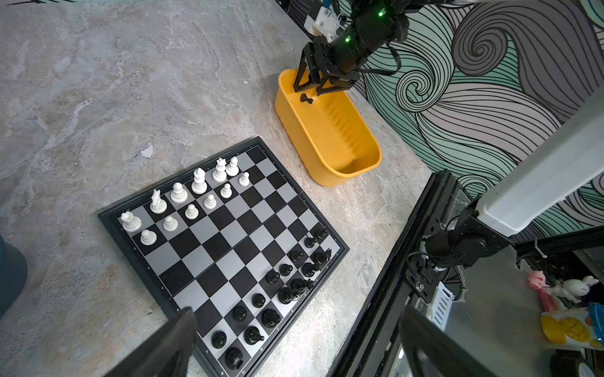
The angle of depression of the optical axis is 53°.
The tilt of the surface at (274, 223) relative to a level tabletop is 0°.
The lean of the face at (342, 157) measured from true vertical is 89°.
